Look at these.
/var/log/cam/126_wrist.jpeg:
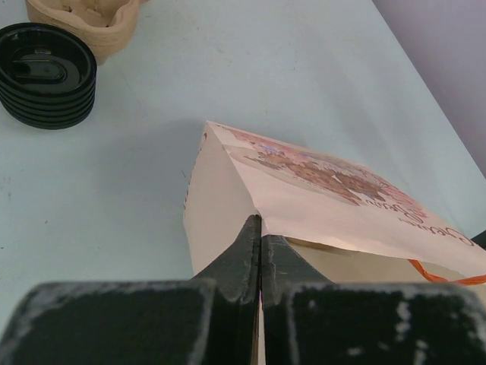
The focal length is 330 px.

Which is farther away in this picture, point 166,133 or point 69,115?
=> point 166,133
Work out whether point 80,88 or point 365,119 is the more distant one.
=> point 365,119
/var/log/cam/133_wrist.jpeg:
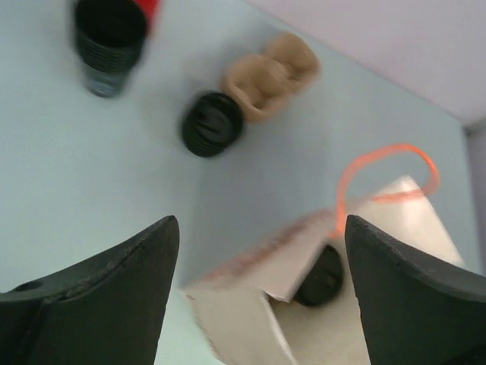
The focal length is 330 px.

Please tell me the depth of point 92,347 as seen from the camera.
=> approximately 77 millimeters
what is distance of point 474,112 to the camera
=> approximately 882 millimeters
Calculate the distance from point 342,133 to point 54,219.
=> approximately 549 millimeters
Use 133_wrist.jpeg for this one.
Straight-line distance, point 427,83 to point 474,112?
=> approximately 200 millimeters
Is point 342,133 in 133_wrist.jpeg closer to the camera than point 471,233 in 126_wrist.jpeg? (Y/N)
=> N
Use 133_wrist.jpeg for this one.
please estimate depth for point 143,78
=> approximately 545 millimeters
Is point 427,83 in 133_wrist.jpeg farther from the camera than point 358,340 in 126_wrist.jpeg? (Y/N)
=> Y
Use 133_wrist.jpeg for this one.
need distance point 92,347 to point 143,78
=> approximately 527 millimeters
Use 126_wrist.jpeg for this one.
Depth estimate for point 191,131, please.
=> approximately 442 millimeters
